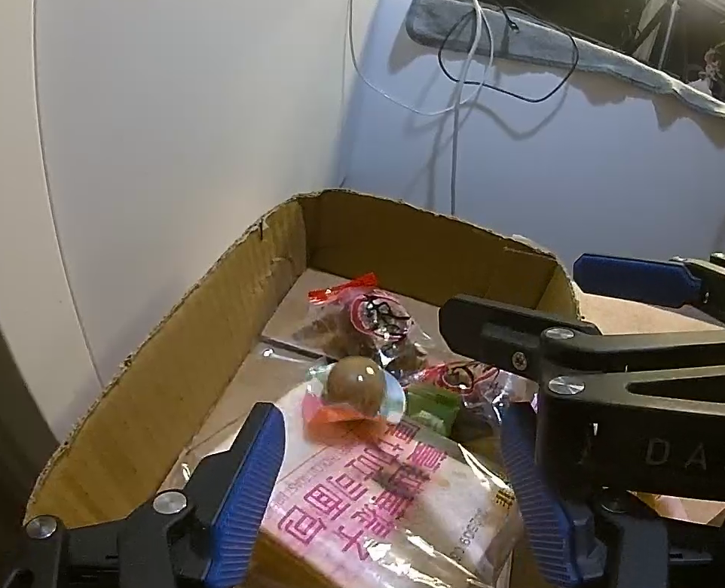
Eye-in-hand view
1. Straight-line distance, the spot at pixel <532, 324> to the spot at pixel <197, 93> (cm)?
19.3 cm
2. how about the spot at pixel <695, 398>, is it farther than 3 cm from the camera
Yes or no?
yes
3. Does the spot at pixel <197, 93> appear closer to the camera than the spot at pixel <541, 227> in this picture? Yes or no?
yes
4. Would you say the spot at pixel <532, 324> or the spot at pixel <671, 554> is farther from the camera?
the spot at pixel <532, 324>
5. Where along the depth axis is the spot at pixel <584, 499>, counting from the camera (cm)?
7.4 cm
6. I'd like to know the distance between the spot at pixel <671, 554> and the spot at pixel <584, 499>. I need it in cm.
2.1 cm
